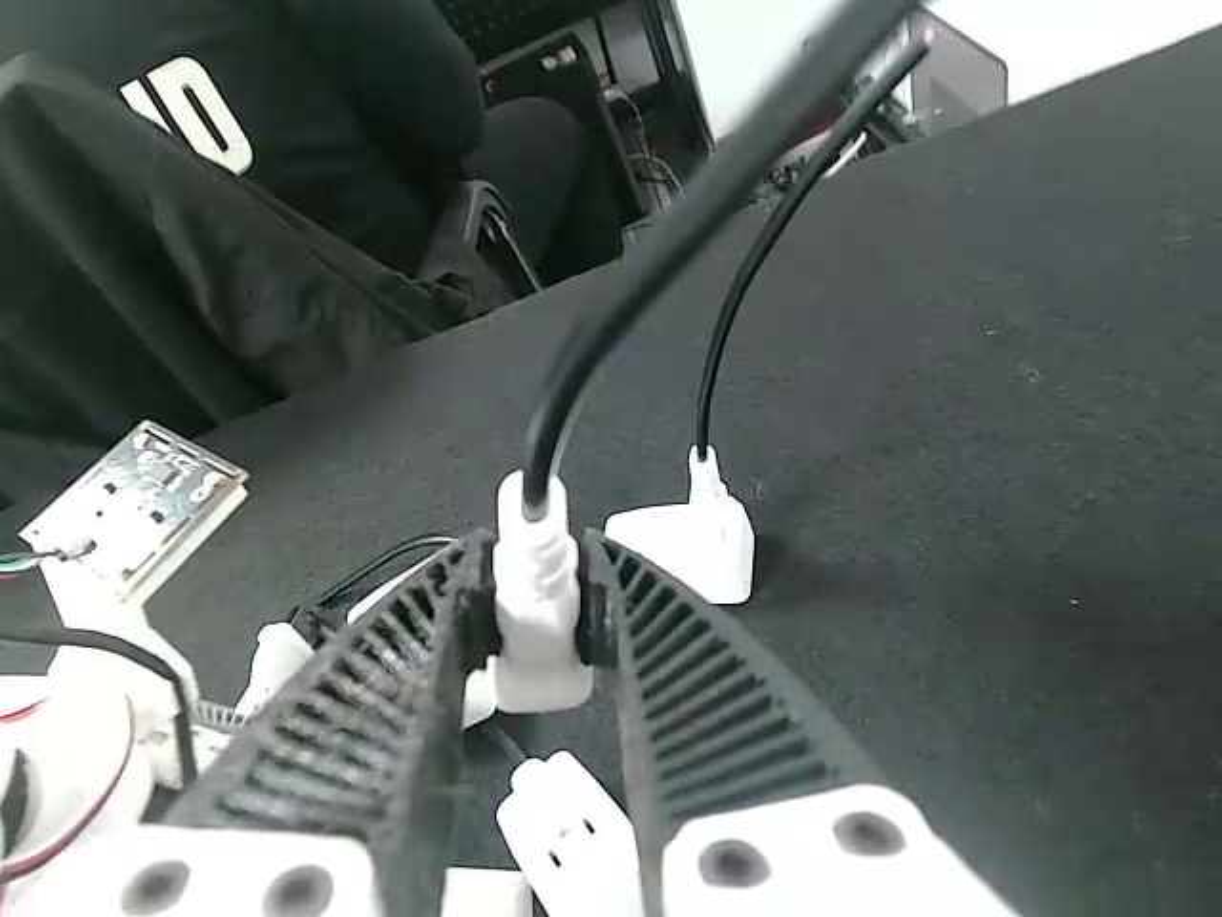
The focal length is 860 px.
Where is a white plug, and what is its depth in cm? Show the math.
Position in the image: (701, 539)
Opposite edges: (670, 504), (747, 597)
Apparent size = sqrt((747 - 670)^2 + (597 - 504)^2) = 121 px
Real size ≈ 3.8 cm
Distance = focal length * real size / apparent size = 860 * 3.8 / 121 = 27.0 cm
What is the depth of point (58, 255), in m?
0.41
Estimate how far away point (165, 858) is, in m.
0.07
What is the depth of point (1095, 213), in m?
0.32
